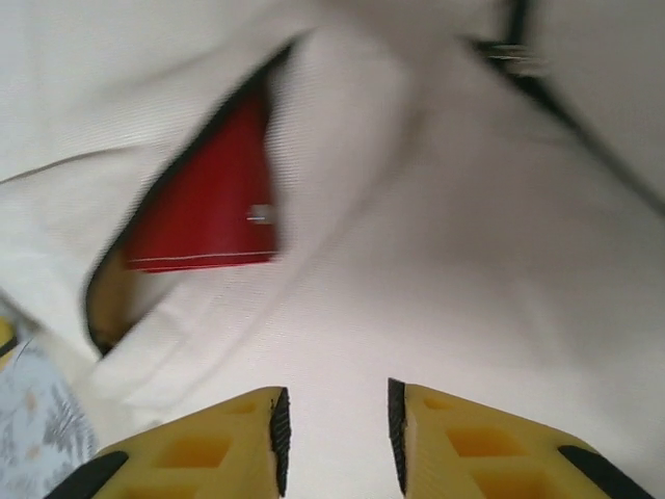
quick q: the spot at (x=61, y=359) under 60 cm from the cam? (Y/N) Y.
Identify the one closer to the camera: the spot at (x=365, y=59) or the spot at (x=64, y=471). The spot at (x=365, y=59).
At what distance from the camera does the spot at (x=211, y=199) appear? Roughly is fine. ~14 cm.
